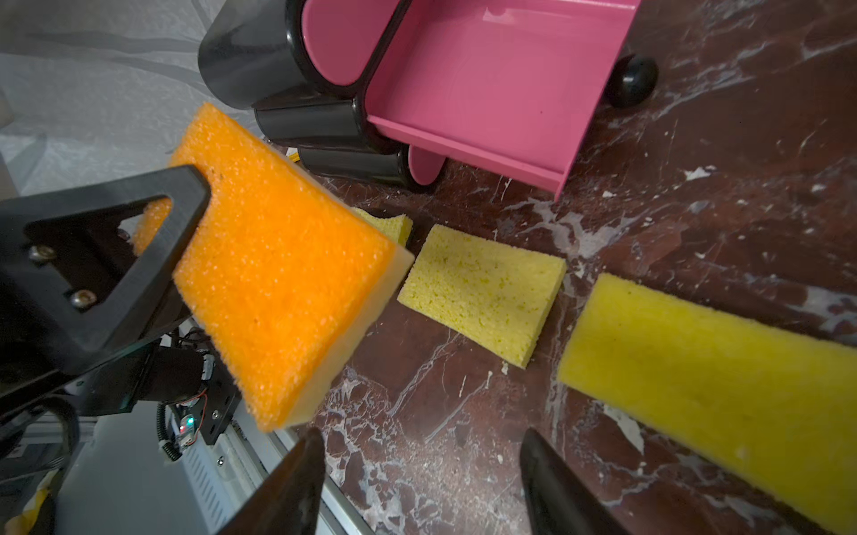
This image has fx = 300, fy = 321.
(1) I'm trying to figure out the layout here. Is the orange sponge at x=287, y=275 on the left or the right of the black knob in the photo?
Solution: left
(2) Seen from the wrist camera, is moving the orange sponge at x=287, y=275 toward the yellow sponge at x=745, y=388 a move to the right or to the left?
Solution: right
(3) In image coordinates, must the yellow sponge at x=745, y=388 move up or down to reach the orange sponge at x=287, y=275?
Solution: up
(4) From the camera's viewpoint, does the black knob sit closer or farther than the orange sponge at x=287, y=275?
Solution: farther
